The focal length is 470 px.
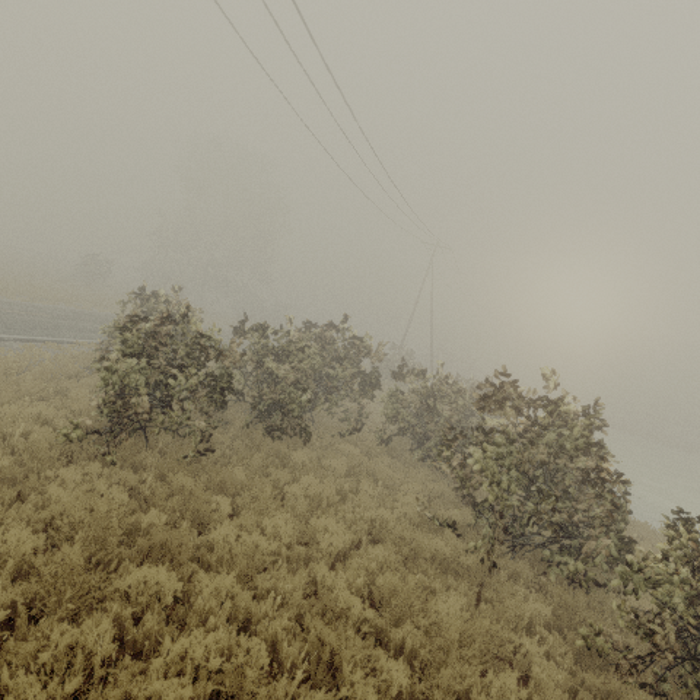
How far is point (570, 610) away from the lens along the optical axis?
777 centimetres

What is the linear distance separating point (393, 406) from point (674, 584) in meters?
8.39

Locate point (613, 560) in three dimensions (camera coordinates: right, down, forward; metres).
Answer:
(4.23, 3.36, 7.73)

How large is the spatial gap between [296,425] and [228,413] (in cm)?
238

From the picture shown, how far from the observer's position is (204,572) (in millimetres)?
6135

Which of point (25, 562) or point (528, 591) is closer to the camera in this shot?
point (25, 562)

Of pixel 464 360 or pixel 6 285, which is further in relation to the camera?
pixel 464 360

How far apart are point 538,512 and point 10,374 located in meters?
11.7

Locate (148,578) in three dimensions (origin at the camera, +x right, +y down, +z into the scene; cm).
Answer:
(-227, 255, 548)

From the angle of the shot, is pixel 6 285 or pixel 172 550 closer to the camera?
pixel 172 550

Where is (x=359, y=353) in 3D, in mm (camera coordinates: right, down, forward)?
(285, 73, 13572)

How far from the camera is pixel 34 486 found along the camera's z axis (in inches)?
281

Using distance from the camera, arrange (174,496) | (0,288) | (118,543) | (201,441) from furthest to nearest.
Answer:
(0,288), (201,441), (174,496), (118,543)

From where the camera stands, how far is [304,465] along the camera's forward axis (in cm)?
1133

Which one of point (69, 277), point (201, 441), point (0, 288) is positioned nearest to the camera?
point (201, 441)

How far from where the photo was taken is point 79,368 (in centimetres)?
1400

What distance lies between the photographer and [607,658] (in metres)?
6.86

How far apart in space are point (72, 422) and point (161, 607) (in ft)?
13.6

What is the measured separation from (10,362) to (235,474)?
24.0ft

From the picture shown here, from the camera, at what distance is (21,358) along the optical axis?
13.0 m

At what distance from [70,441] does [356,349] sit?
7.61 metres
